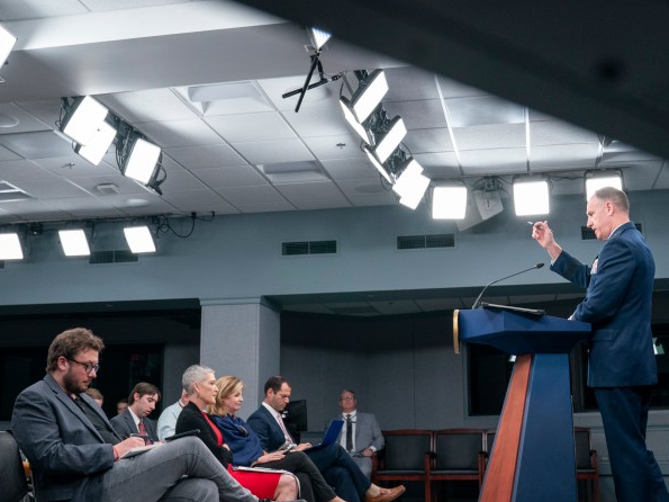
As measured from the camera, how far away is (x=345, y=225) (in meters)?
8.60

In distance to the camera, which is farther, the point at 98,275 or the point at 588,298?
the point at 98,275

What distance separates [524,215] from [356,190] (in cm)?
160

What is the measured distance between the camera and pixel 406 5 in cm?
48

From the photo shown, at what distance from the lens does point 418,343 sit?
36.4 ft

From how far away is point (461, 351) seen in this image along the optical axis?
10500mm

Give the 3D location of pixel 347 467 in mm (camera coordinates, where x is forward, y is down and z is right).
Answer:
(6350, 1622, 105)

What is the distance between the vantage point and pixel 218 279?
8.86 meters

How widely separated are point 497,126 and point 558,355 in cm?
350

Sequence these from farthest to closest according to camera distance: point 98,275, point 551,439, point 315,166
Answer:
point 98,275 > point 315,166 > point 551,439

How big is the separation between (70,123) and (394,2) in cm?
553

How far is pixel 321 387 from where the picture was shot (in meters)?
11.0

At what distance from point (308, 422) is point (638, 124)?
10.7m

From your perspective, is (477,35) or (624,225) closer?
(477,35)

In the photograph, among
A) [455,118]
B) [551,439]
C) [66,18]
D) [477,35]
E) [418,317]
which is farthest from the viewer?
[418,317]

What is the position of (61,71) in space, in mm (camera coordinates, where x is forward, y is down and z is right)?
(5167, -1075, -1629)

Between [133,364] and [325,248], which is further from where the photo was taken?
[133,364]

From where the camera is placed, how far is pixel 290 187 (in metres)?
7.98

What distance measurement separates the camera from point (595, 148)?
6736 millimetres

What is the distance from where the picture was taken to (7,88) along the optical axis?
5432mm

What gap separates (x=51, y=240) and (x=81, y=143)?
3.82 m

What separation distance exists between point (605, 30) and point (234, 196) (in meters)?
7.91

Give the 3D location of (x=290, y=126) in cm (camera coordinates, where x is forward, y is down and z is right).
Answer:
(643, -94, -33)
